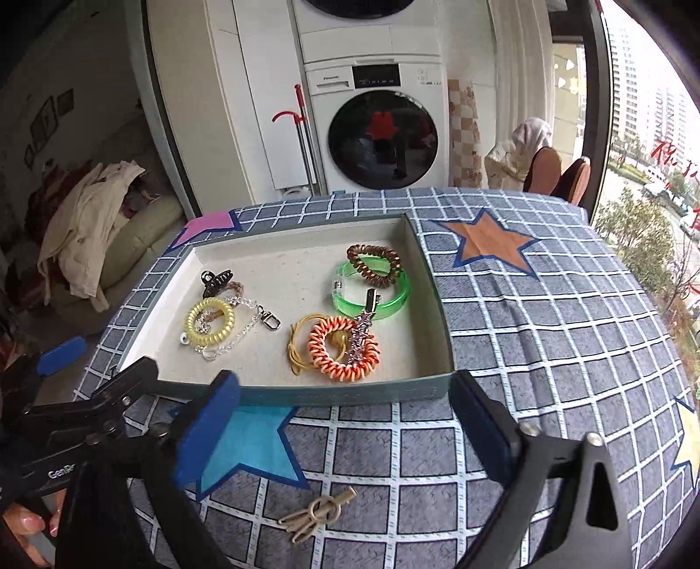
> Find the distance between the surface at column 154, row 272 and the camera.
Approx. 0.363 meters.
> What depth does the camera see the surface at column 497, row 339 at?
Approx. 0.197 meters.
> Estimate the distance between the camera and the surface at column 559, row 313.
Approx. 0.201 meters.
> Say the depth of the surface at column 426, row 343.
Approx. 0.202 meters.
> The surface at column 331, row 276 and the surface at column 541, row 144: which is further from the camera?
The surface at column 541, row 144.
